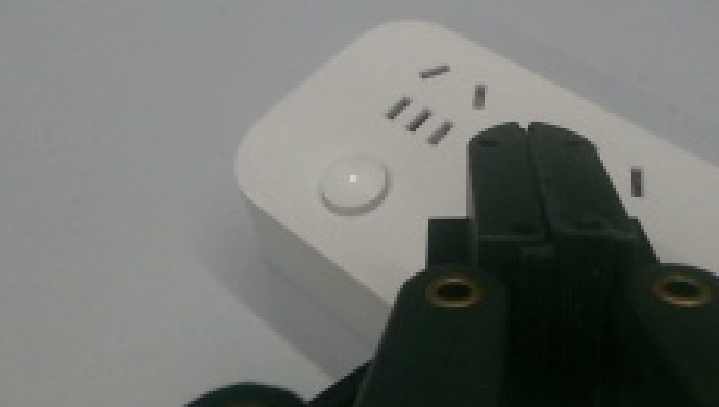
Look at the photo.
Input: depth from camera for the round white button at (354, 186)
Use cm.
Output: 14.9 centimeters
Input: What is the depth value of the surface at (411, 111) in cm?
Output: 16.0 centimeters
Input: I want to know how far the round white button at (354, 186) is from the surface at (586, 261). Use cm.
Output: 8.0 centimeters
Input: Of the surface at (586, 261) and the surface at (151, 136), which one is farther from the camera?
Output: the surface at (151, 136)
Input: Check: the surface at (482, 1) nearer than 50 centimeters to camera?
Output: yes
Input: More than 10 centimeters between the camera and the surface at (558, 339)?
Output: no
